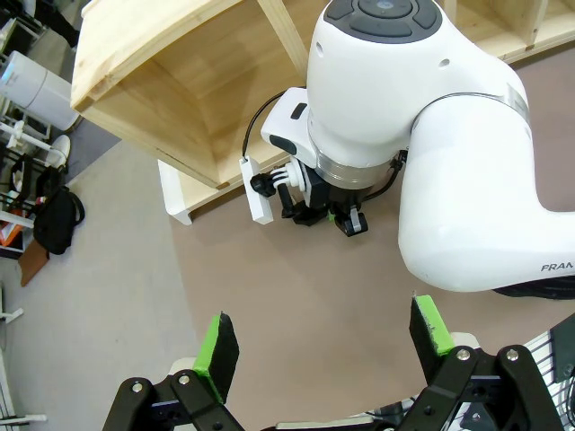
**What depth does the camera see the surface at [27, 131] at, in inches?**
78.9 inches or so.

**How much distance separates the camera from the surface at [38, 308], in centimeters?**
It's about 195.5 centimeters away.

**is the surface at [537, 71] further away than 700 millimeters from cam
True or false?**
false

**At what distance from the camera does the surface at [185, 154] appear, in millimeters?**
It's about 416 millimeters away.

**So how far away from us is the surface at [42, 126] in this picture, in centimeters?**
229.8 centimeters, roughly.

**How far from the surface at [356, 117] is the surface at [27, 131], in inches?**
That's roughly 114.7 inches.

